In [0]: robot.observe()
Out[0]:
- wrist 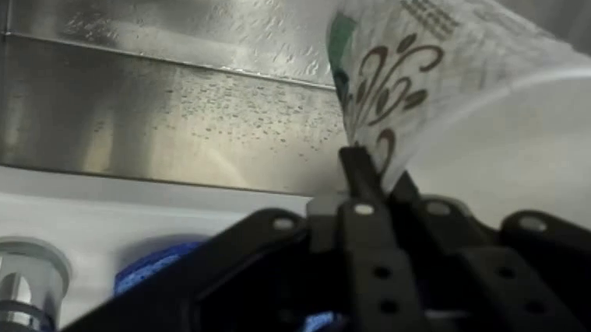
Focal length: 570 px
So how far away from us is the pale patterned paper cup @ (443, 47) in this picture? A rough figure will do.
Somewhere near 6 inches.
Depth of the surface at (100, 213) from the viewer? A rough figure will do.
Around 10 inches.
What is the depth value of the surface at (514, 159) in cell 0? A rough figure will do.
The camera is 8 inches from the surface at (514, 159) in cell 0.
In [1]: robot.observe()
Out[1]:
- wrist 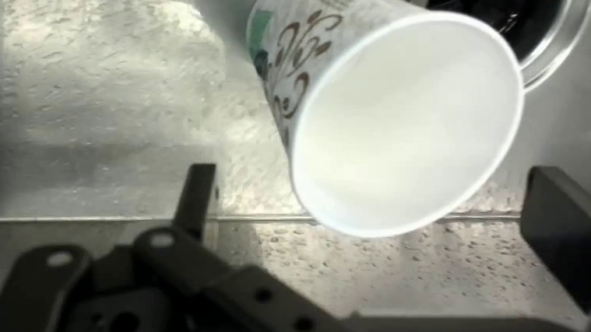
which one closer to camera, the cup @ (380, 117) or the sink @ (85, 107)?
Looks like the cup.
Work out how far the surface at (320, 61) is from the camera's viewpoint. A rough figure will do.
7 inches from the camera.
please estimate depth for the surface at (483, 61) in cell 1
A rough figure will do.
Roughly 8 inches.
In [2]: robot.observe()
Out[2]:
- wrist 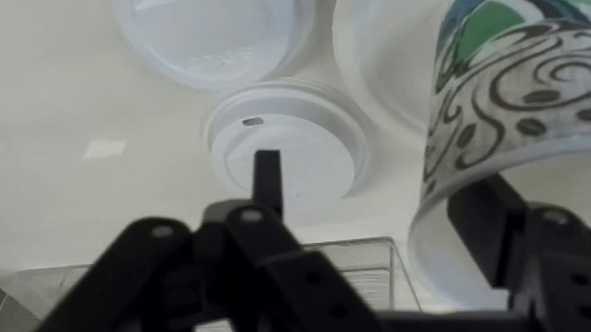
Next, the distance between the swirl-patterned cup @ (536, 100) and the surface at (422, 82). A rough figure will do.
Roughly 4 inches.
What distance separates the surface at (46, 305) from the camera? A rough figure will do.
The depth is 19 inches.
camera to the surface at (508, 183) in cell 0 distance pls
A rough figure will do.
8 inches, roughly.
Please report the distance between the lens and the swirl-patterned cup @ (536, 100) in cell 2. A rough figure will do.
6 inches or so.
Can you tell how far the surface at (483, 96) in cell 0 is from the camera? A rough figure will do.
About 5 inches from the camera.
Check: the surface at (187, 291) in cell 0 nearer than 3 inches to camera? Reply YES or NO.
NO
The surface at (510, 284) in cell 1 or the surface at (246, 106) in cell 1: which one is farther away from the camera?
Farther: the surface at (510, 284) in cell 1
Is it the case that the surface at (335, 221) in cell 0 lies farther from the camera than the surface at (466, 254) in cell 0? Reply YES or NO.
YES
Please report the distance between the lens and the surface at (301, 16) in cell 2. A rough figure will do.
Close to 9 inches.
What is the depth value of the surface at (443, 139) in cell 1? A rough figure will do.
9 inches, roughly.
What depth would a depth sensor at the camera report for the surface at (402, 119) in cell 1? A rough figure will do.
Maybe 9 inches.
